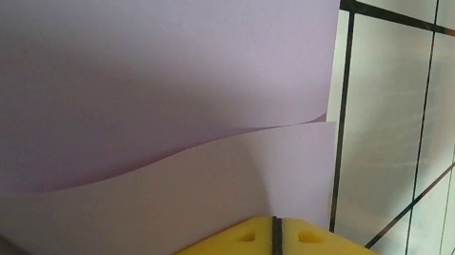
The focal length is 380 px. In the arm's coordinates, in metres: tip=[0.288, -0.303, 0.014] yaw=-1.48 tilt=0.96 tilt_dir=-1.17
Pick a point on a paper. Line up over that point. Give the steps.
Paper: at (98, 231)
Where the gripper would land: (256, 228)
Error right in the image ≈ -0.041 m
Error up in the image ≈ 0.019 m
Image right, in the arm's axes = (cos(yaw), sin(yaw)) = (cos(-1.48), sin(-1.48)) = (0.091, -0.996)
Image up, in the arm's axes = (-sin(yaw), cos(yaw)) = (0.996, 0.091)
Move = error right · image right + error up · image up = -0.041 · (0.091, -0.996) + 0.019 · (0.996, 0.091) = (0.015, 0.043) m
New position = tip + move = (0.288, -0.303) + (0.015, 0.043) = (0.303, -0.260) m
Distance to move = √(0.015² + 0.043²) = 0.046 m
Lined up already (within 0.02 m)? 0.046 ≥ 0.02, so no
